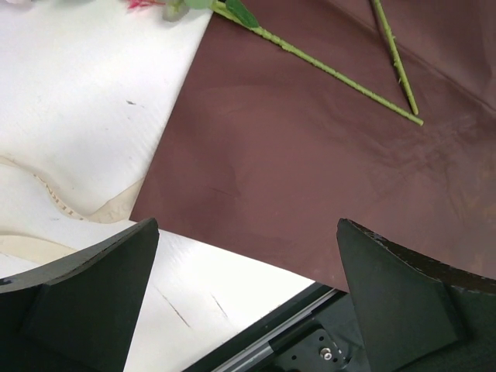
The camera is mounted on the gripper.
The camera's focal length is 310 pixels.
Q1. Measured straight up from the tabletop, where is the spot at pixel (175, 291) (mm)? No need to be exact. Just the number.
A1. 0

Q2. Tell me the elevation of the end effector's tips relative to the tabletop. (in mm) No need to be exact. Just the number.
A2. 160

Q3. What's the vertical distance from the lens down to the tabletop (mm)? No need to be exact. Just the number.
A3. 299

